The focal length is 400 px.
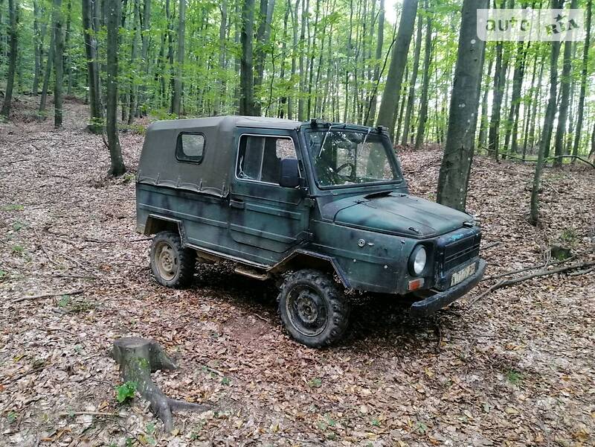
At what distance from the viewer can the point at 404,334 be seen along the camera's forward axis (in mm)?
4777

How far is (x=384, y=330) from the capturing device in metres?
4.87

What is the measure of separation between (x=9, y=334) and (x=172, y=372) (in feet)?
6.31

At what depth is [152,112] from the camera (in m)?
12.4

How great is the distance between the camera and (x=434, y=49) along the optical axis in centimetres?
2136

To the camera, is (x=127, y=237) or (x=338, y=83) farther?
(x=338, y=83)

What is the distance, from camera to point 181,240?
581 centimetres

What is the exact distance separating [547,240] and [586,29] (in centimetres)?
1020

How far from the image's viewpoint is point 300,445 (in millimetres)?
3170

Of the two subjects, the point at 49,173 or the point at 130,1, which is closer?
the point at 49,173

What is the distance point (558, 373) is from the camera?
4.10m

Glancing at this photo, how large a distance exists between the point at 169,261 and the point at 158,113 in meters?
7.79

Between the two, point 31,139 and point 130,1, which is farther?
point 130,1

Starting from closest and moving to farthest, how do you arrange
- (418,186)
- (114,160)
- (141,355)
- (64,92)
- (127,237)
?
1. (141,355)
2. (127,237)
3. (418,186)
4. (114,160)
5. (64,92)

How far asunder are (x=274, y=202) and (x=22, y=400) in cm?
299

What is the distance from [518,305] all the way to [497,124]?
1043 centimetres

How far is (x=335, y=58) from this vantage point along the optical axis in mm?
25797

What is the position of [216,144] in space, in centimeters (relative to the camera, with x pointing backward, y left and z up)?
(-530, 107, 104)

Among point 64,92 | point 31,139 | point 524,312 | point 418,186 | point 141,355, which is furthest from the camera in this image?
point 64,92

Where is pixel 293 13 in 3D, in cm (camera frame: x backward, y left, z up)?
(-2547, 26, 1340)

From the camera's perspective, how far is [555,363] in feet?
14.0

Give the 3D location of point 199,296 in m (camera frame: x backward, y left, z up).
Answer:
(-5.84, 1.43, -1.06)

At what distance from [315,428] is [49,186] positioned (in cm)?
1200
